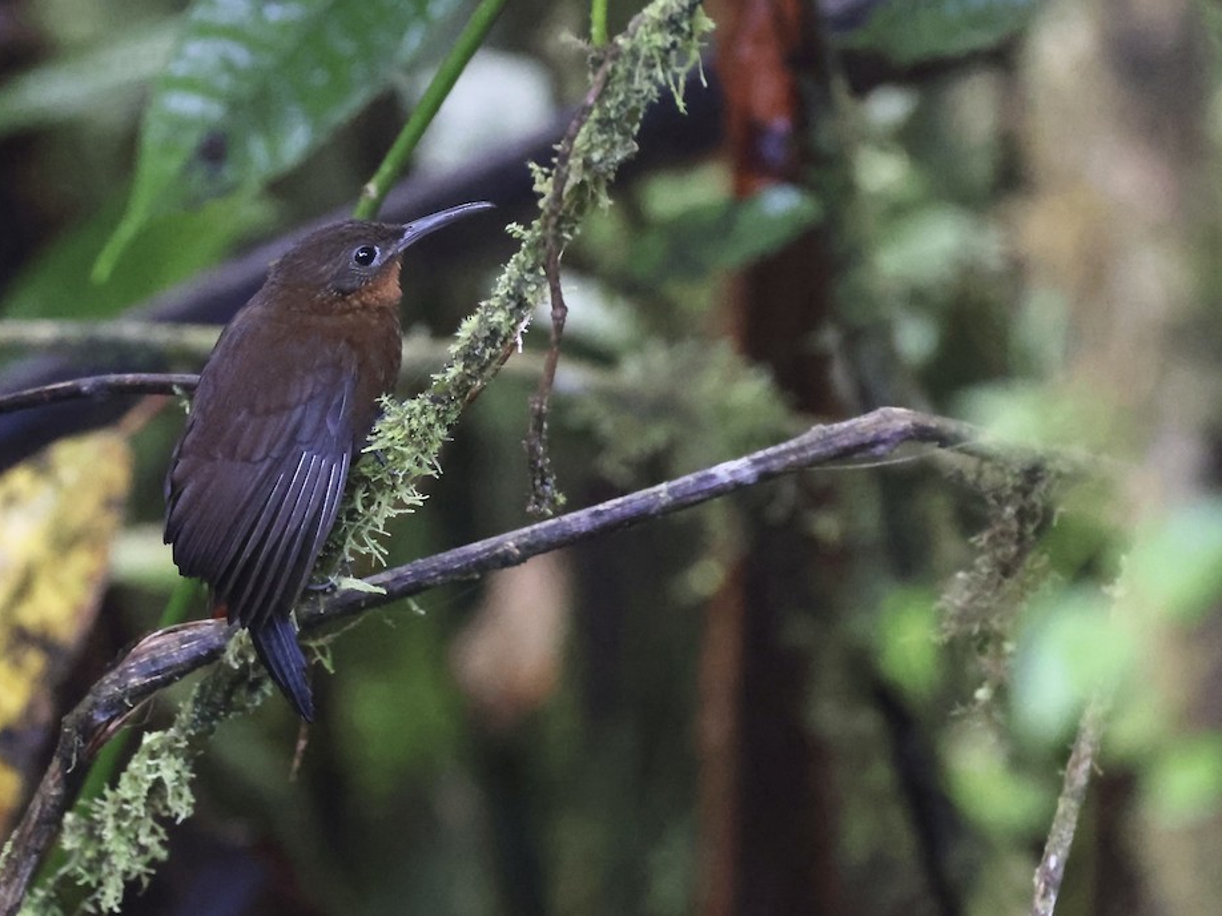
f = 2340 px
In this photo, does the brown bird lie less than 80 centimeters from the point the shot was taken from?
Yes.
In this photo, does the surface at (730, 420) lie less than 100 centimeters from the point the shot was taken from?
Yes.
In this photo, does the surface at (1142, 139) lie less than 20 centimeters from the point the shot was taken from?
No.
